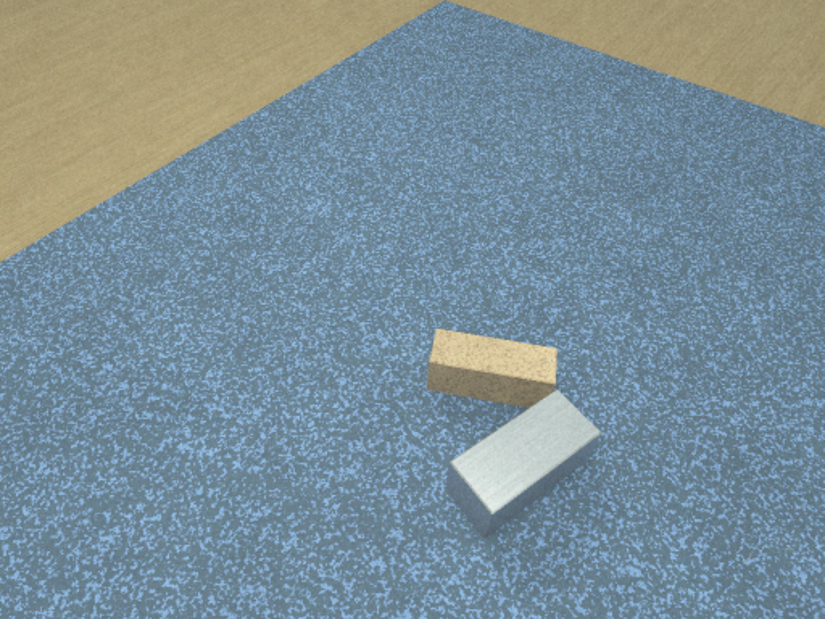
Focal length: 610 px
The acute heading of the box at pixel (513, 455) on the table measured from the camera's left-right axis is 36°.
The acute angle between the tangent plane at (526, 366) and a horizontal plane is 0°.
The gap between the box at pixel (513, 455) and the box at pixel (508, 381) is 0.6 cm.
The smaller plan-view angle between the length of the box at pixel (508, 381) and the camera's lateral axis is 11°.
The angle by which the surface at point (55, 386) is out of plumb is 90°.
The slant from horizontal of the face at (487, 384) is 90°.
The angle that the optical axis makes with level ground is 49°.
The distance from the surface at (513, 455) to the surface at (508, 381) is 5.4 cm.
